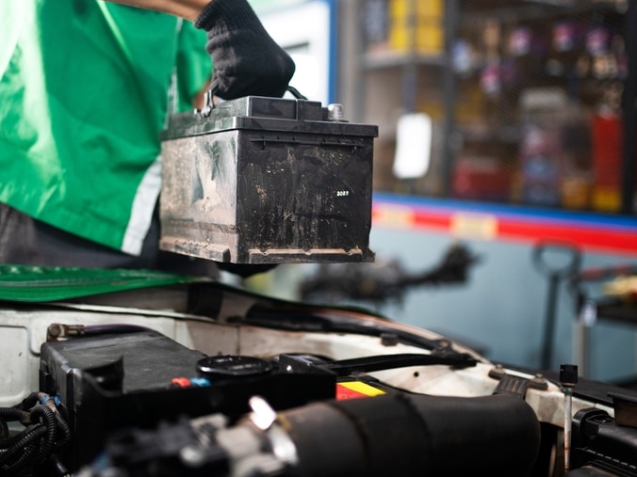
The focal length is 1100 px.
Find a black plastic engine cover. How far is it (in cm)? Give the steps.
Location: (153, 388)
Edges: (40, 382), (334, 388)
Span in pixels = sqrt((334 - 40)**2 + (388 - 382)**2) = 294 px
Actual span ~ 26.8 cm
Distance from the camera = focal length * actual span / span in pixels = 1100 * 26.8 / 294 = 100.3 cm
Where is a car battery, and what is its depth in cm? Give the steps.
Location: (267, 183)
Edges: (163, 178), (370, 187)
Span in pixels = sqrt((370 - 163)**2 + (187 - 178)**2) = 207 px
Actual span ~ 22.8 cm
Distance from the camera = focal length * actual span / span in pixels = 1100 * 22.8 / 207 = 121.2 cm
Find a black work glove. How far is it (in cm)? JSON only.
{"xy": [242, 50], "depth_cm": 125.8}
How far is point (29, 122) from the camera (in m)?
1.441
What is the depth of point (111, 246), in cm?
146.7
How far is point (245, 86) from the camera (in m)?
1.266
